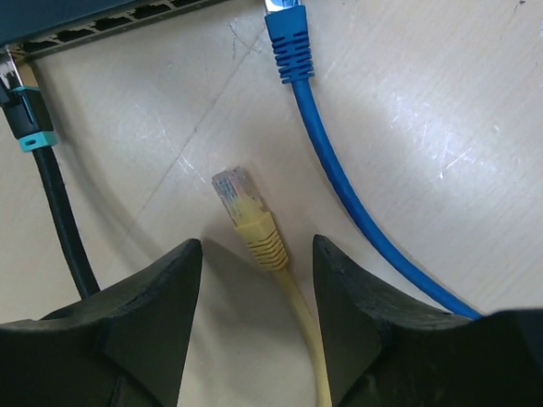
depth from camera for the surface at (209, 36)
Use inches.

Roughly 5.2 inches

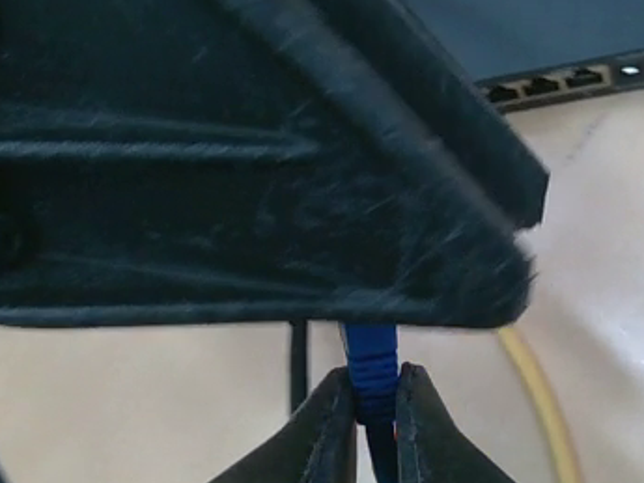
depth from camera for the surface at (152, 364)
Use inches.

Roughly 11.9 inches

